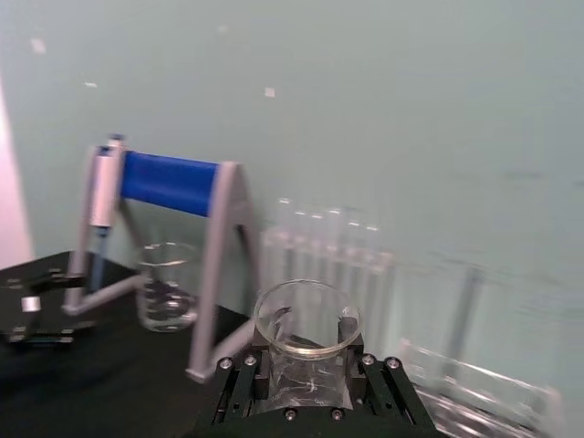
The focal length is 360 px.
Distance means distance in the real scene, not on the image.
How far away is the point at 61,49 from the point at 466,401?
913 millimetres

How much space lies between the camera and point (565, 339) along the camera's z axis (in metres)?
0.37

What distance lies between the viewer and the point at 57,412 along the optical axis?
399mm

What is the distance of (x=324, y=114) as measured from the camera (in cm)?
45.1

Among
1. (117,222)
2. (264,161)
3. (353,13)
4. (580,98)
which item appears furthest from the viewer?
(117,222)

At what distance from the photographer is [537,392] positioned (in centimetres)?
38.6

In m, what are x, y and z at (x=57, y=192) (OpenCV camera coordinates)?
(-0.551, -0.062, 0.847)

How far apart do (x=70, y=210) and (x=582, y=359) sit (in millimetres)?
954

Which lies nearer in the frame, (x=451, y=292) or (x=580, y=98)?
(x=580, y=98)

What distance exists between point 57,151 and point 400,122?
0.76 meters

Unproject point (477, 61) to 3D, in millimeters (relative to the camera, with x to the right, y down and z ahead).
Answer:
(185, -155, 350)

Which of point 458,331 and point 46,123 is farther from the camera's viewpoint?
point 46,123

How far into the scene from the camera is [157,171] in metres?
0.50

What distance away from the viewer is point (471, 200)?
38.3 centimetres

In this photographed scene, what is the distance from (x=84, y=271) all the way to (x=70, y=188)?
339 mm

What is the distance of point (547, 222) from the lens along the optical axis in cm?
35.1

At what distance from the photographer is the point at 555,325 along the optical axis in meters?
0.37

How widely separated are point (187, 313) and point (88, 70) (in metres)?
0.50

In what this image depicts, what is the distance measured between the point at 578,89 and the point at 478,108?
0.08 meters

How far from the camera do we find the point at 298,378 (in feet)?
0.47

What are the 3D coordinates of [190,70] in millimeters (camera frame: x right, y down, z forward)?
(-153, -229, 550)

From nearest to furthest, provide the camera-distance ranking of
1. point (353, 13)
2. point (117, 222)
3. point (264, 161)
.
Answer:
point (353, 13) → point (264, 161) → point (117, 222)
